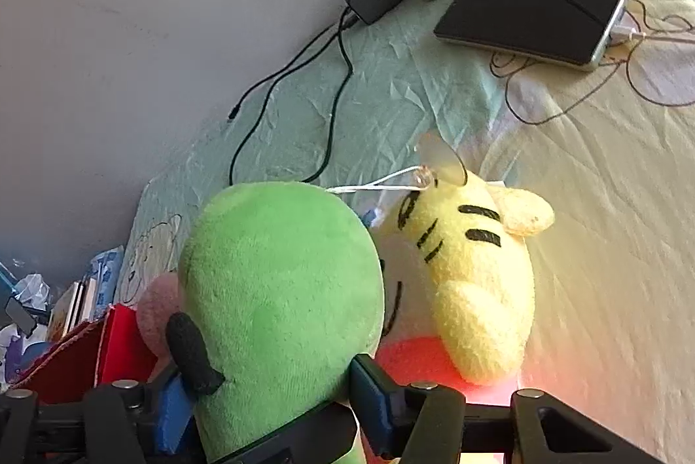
What does the green plush measure across?
~2 in
which one closer to camera, the green plush or the yellow plush toy?
the green plush
